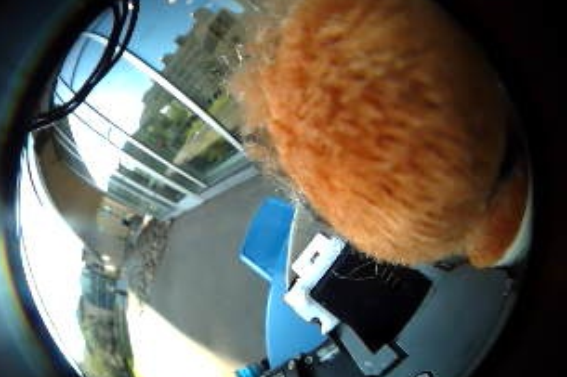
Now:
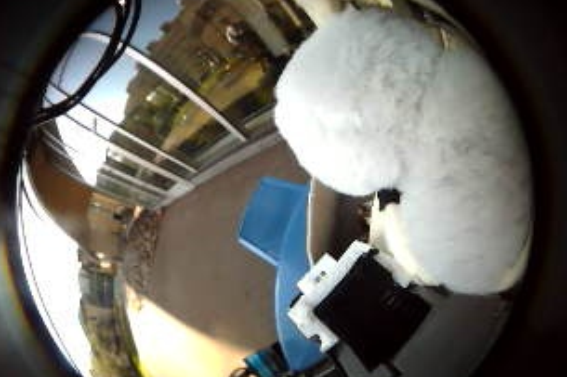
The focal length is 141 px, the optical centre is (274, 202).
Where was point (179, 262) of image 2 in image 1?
[183, 273]
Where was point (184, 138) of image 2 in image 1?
[195, 153]
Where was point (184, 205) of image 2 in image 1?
[192, 218]
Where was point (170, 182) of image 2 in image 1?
[180, 195]
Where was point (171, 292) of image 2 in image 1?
[173, 301]
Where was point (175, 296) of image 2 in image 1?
[176, 305]
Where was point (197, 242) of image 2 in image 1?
[202, 255]
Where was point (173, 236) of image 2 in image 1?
[179, 247]
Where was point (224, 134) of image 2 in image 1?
[233, 152]
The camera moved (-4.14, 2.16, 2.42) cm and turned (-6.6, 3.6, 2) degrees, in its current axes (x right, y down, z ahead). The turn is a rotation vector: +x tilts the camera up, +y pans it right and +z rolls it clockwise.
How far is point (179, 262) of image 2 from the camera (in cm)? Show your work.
Same point in image 1: (183, 273)
Lens distortion: too large to triangulate
Depth ~ 198.8 cm
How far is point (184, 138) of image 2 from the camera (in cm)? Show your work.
Same point in image 1: (195, 153)
Lens distortion: too large to triangulate
Depth ~ 156.1 cm
